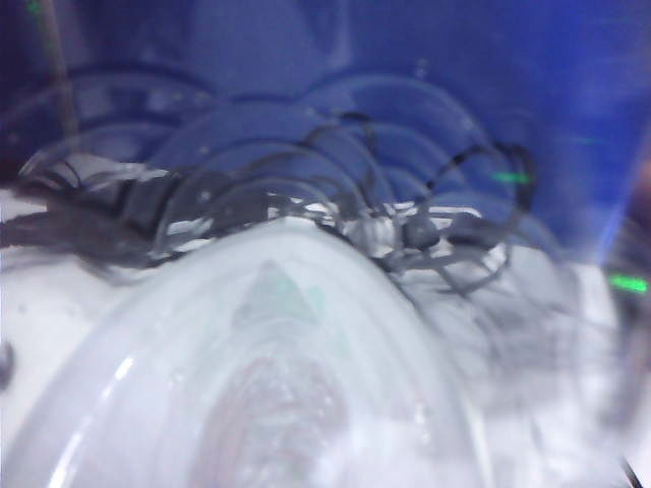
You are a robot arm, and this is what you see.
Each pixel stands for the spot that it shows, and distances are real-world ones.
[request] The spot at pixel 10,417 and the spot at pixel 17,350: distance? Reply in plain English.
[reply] From the spot at pixel 10,417 to the spot at pixel 17,350 it is 3.6 centimetres.
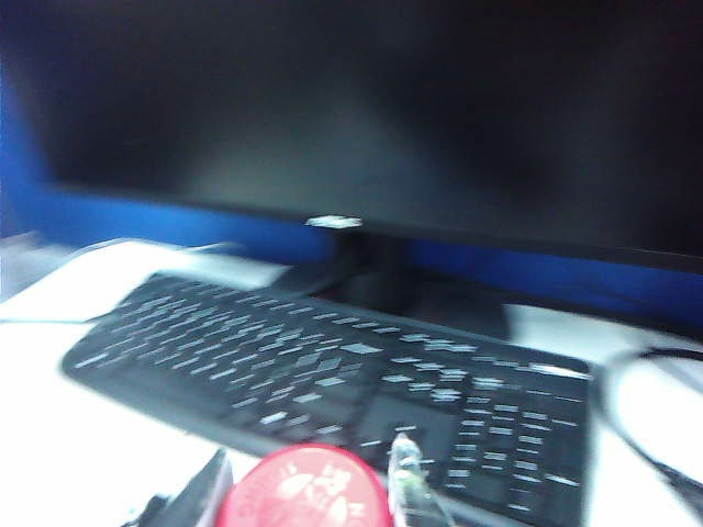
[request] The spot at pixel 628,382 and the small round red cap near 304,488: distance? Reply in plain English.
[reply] From the spot at pixel 628,382 to the small round red cap near 304,488 it is 40.0 centimetres.
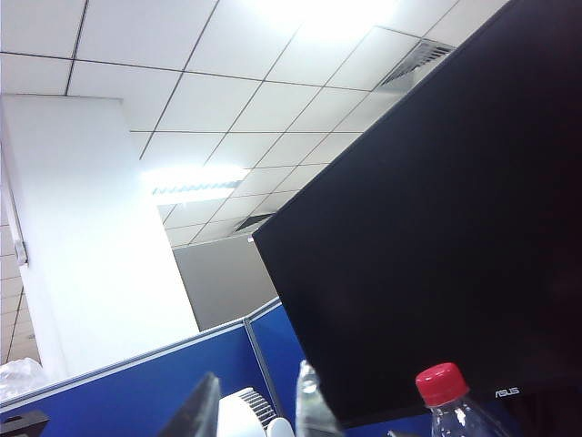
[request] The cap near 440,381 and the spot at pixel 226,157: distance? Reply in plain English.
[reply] From the cap near 440,381 to the spot at pixel 226,157 it is 339.7 centimetres.
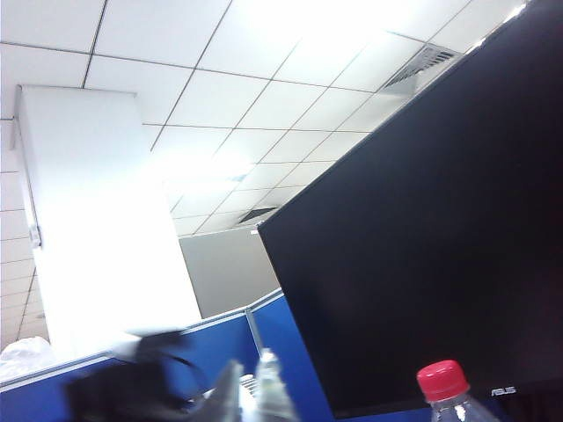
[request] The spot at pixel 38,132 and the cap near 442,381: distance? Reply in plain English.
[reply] From the spot at pixel 38,132 to the cap near 442,381 it is 225.7 centimetres.
